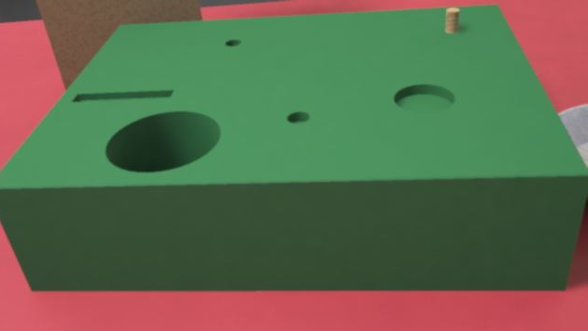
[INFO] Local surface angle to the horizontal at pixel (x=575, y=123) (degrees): 52 degrees
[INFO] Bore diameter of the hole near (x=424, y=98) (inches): 1 inch
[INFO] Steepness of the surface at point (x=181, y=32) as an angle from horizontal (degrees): 0 degrees
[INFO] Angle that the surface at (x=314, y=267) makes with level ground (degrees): 90 degrees
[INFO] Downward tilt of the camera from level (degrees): 34 degrees
